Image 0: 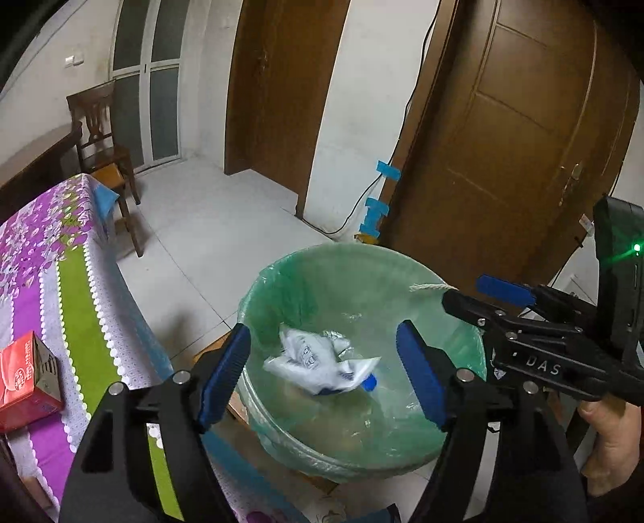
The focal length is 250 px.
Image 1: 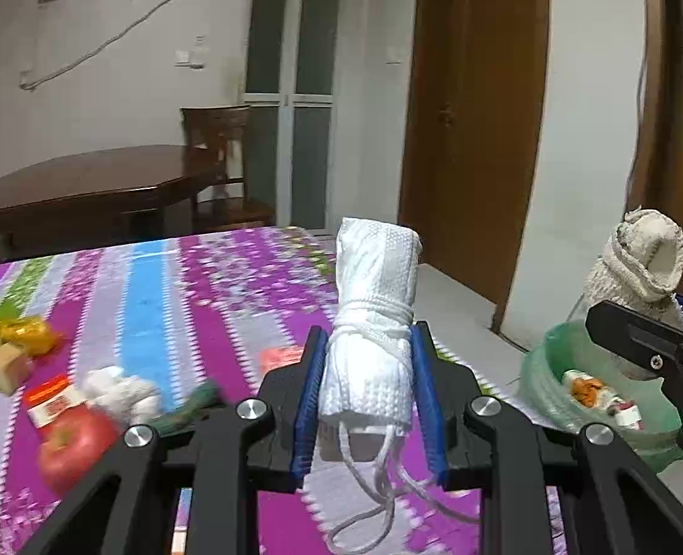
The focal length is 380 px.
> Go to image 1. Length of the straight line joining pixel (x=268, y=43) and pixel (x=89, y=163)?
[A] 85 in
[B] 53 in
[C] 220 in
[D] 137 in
[B] 53 in
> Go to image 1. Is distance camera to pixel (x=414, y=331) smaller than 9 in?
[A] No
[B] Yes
[B] Yes
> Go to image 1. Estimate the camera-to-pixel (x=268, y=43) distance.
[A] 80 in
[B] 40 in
[A] 80 in
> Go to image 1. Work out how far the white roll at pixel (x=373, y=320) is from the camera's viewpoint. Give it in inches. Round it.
4 in
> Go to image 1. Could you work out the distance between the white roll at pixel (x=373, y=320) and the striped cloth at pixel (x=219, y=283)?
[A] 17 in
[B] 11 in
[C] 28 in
[A] 17 in
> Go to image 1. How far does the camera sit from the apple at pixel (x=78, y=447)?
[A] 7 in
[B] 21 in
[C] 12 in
[A] 7 in
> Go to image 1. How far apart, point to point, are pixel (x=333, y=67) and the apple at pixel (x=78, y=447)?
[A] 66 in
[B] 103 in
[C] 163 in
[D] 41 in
[B] 103 in
